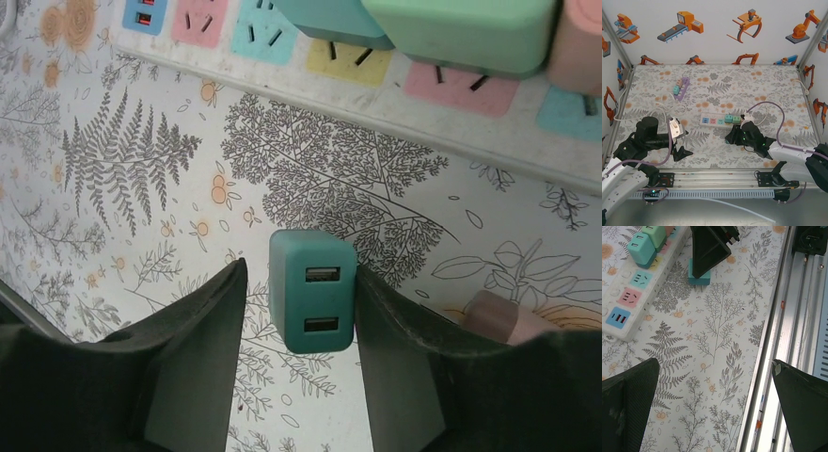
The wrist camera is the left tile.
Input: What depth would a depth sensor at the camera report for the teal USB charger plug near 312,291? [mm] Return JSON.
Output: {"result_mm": 130}
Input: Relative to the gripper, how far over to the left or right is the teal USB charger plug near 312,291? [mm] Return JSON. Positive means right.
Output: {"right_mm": 5}
